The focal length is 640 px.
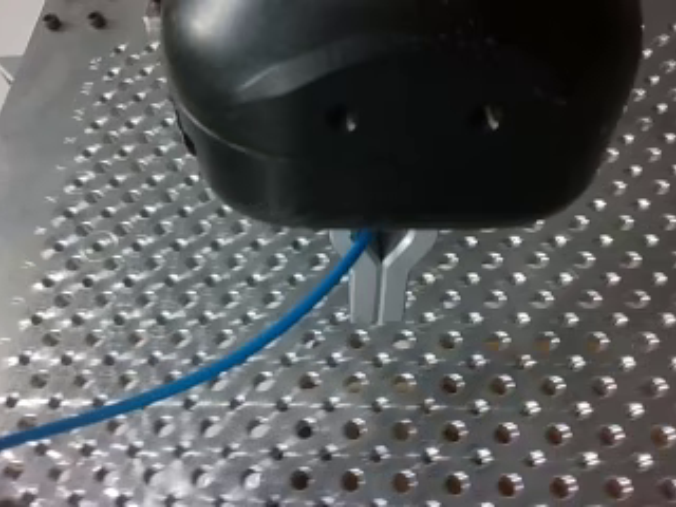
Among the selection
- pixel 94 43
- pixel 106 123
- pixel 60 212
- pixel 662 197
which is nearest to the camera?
pixel 662 197

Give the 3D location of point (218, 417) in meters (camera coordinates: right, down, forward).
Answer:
(-0.051, 0.070, 0.272)

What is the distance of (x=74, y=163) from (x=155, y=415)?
0.15 m

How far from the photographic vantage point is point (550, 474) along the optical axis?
0.25 metres

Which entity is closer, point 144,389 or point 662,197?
point 144,389

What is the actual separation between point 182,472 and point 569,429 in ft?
0.52

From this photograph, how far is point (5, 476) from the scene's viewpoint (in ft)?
0.87

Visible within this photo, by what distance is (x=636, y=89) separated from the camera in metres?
0.35

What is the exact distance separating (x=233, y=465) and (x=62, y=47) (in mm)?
286

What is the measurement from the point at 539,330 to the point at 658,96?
0.15 meters

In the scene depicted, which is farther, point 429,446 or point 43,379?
point 43,379

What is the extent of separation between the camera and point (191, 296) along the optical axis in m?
0.31

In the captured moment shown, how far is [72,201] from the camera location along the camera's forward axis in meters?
0.34

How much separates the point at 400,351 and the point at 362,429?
1.48 inches

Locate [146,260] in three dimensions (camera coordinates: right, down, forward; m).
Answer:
(-0.094, 0.004, 0.316)

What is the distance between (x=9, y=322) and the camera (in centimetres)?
30.3

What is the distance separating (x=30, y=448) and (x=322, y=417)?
4.91 inches

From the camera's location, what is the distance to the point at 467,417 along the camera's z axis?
0.862 ft

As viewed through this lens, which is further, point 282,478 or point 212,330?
point 212,330

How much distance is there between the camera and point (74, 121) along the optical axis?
0.37 meters

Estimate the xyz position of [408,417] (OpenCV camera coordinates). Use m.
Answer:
(0.029, 0.068, 0.265)

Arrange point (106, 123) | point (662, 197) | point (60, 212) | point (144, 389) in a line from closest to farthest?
point (144, 389) → point (662, 197) → point (60, 212) → point (106, 123)

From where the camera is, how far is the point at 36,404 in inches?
11.04
